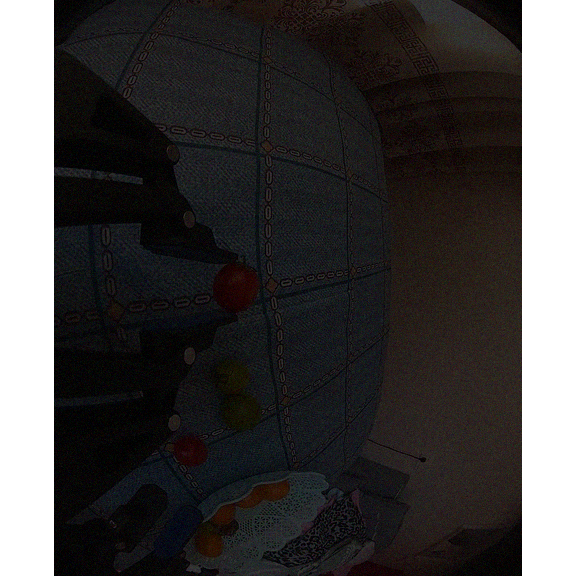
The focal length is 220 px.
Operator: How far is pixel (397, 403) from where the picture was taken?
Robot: 97.6 centimeters
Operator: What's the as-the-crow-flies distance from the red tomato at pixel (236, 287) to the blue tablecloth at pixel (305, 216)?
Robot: 12.9 centimeters
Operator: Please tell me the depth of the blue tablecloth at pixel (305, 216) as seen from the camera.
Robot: 21.1 centimeters
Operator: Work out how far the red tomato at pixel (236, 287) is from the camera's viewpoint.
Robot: 11.2 centimeters
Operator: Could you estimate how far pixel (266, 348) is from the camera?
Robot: 19.8 centimeters
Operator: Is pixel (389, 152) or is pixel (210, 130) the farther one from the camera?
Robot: pixel (389, 152)
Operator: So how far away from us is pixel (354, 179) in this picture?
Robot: 26.6 centimeters
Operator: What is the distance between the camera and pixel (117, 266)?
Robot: 10.9 centimeters
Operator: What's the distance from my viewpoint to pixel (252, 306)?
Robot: 18.3 centimeters
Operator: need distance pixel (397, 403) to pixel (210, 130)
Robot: 131.8 centimeters
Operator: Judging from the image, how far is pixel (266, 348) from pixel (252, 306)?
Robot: 4.4 centimeters
